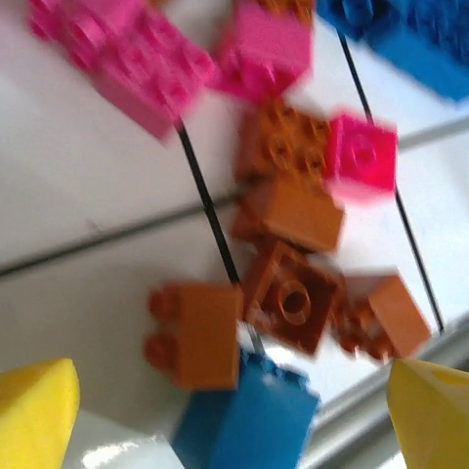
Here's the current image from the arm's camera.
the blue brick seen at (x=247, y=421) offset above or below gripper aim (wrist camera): 3.5 centimeters down
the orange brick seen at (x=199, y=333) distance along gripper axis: 2.2 centimeters
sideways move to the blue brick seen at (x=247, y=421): 0.5 centimeters to the right
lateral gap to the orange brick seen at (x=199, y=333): 0.9 centimeters to the left
